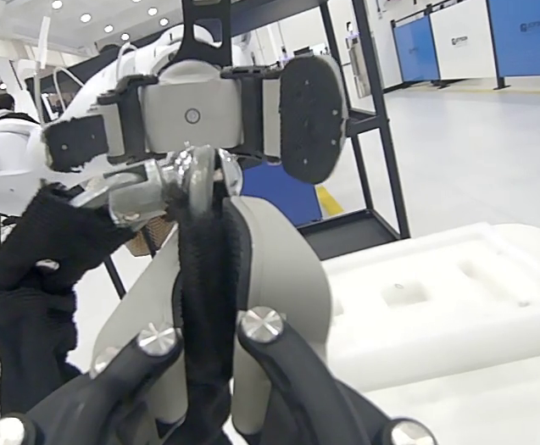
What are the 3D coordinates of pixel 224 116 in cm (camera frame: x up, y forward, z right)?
(6.0, 22.9, -2.9)

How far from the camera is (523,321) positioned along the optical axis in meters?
0.39

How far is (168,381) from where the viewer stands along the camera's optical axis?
0.275 feet

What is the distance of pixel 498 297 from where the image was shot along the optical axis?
43.8cm

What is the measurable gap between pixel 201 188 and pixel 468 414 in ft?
1.15

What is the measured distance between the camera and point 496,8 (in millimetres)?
3924

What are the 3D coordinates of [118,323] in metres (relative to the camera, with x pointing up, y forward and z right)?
(-0.023, 0.091, -0.036)

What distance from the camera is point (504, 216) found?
194.3cm

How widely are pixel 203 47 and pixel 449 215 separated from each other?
2.03 meters

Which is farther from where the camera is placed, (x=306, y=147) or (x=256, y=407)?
(x=306, y=147)

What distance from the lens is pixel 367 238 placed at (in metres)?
1.20

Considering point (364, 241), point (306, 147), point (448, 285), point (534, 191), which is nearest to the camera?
point (306, 147)

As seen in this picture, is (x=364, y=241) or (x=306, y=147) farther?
(x=364, y=241)

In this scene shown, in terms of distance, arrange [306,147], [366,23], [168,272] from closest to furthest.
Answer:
[168,272] → [306,147] → [366,23]

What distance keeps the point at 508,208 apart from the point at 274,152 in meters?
2.09

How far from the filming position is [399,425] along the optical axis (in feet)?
0.25

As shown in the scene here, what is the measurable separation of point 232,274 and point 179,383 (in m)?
0.03

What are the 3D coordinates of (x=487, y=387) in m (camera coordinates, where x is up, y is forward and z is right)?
(-0.147, 0.375, 0.190)

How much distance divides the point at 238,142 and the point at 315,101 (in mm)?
58

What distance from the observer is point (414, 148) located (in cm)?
330.3

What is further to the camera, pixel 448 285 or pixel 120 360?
pixel 448 285

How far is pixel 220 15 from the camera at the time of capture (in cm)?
27.0

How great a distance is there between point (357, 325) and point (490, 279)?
160 mm
